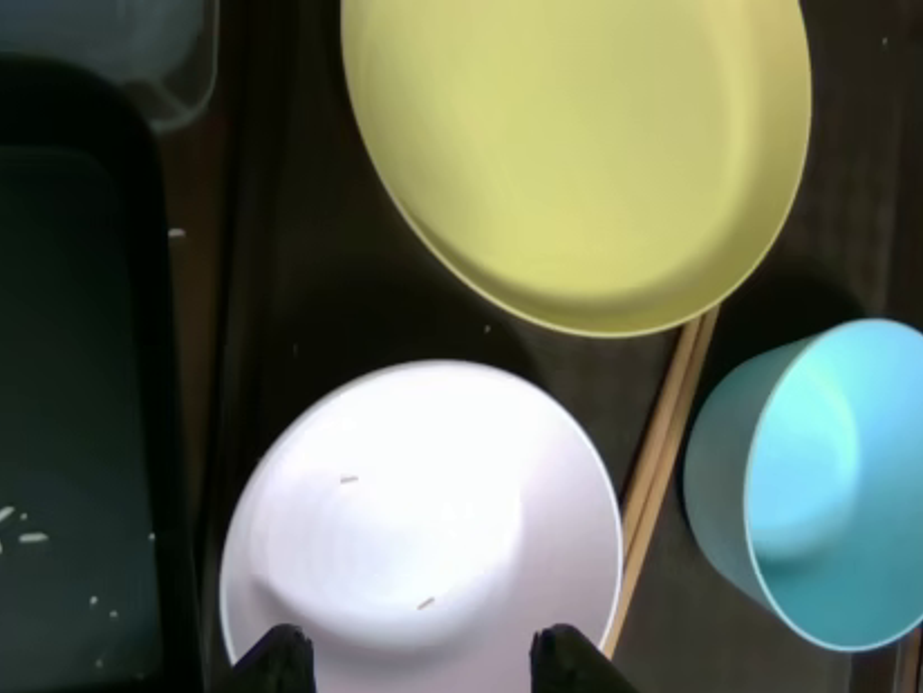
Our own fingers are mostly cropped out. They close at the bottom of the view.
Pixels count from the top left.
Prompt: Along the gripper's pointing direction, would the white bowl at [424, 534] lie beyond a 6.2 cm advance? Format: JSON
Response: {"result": true}

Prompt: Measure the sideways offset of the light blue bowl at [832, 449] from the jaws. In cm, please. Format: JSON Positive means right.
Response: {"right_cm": 17.5}

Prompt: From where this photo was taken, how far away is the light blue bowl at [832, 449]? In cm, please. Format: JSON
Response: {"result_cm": 30.6}

